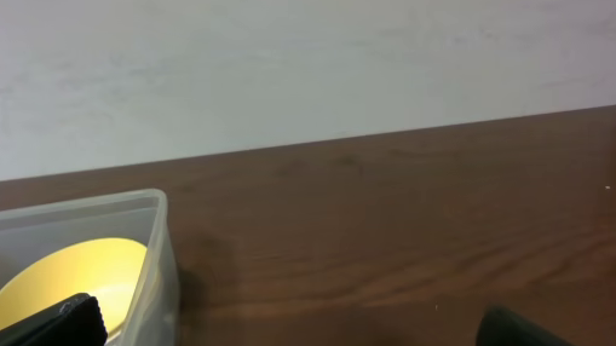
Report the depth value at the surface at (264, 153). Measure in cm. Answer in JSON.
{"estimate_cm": 61}
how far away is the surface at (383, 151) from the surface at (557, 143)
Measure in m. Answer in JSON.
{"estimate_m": 0.23}
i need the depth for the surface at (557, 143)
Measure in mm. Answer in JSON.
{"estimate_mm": 554}
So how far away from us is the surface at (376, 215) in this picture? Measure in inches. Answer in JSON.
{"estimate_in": 17}
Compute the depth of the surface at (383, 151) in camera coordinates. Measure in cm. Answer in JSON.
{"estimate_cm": 57}
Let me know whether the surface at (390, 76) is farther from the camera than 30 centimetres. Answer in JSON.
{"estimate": true}
